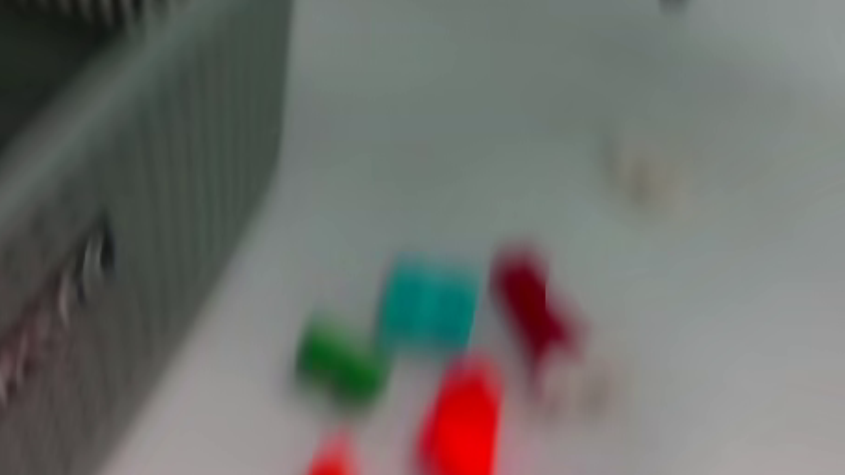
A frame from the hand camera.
Q1. What's the range from the camera to the blue block at x=428, y=298 in m? Digits only.
A1. 0.383

Q2. Please check if the blue block at x=428, y=298's width goes beyond 0.016 m. Answer yes or no.
A2. yes

